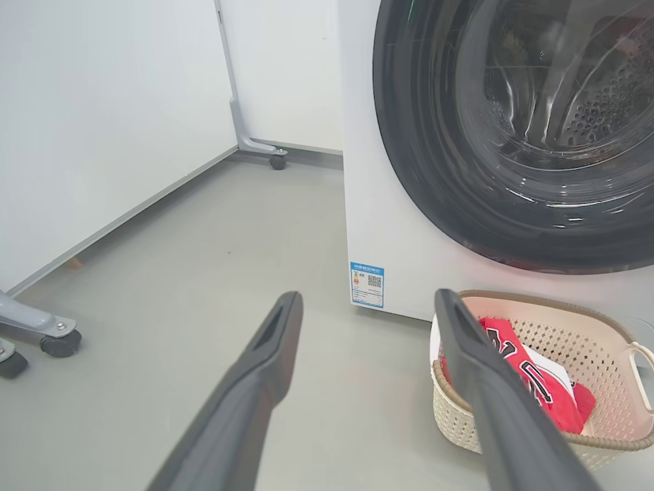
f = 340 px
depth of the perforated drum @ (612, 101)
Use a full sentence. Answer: The distance from the camera to the perforated drum @ (612, 101) is 344 mm.
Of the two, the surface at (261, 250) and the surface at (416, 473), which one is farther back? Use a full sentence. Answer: Of the pair the surface at (261, 250) and the surface at (416, 473), the one farther out is the surface at (261, 250).
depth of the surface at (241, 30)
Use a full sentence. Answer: Measured from the camera, the surface at (241, 30) is 974 mm away.
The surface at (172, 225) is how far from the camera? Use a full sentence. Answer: From the viewpoint of this photo, the surface at (172, 225) is 980 mm away.
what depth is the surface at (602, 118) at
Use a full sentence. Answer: The surface at (602, 118) lies at roughly 357 mm from the camera.
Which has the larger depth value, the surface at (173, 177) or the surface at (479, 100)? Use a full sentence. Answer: Ranking the surface at (173, 177) and the surface at (479, 100) by depth, the farther comes out as the surface at (173, 177).
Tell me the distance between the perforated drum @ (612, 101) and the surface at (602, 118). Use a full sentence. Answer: From the perforated drum @ (612, 101) to the surface at (602, 118) it is 20 mm.
